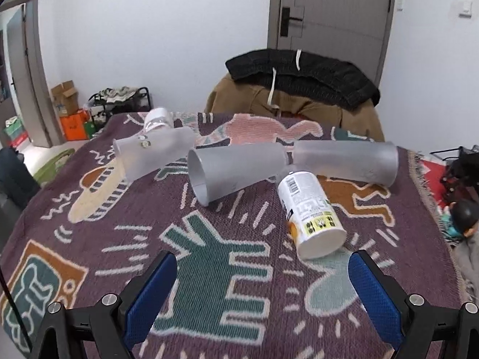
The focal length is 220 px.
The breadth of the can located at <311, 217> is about 5.5 cm.
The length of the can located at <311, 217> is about 11.5 cm.
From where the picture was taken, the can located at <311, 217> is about 24.6 cm away.
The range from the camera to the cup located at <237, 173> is 30.9 cm.
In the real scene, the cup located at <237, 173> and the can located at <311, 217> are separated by 12.2 cm, point to point.
